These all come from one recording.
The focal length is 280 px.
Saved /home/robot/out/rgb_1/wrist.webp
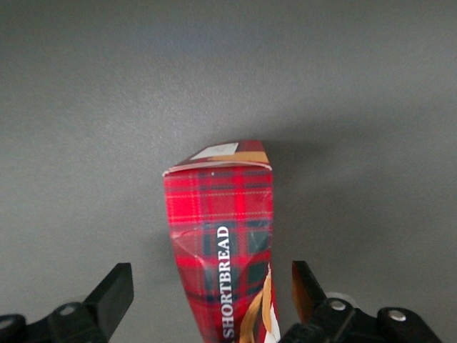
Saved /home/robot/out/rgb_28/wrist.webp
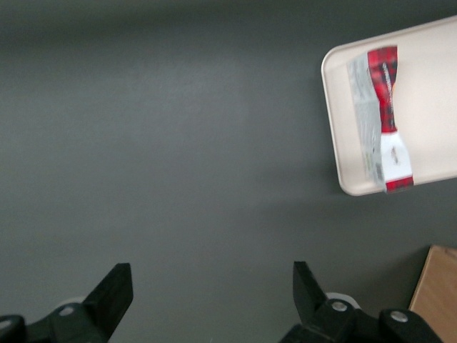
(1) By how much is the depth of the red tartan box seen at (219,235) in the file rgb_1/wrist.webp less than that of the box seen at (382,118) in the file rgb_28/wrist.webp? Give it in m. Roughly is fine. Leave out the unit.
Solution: 0.32
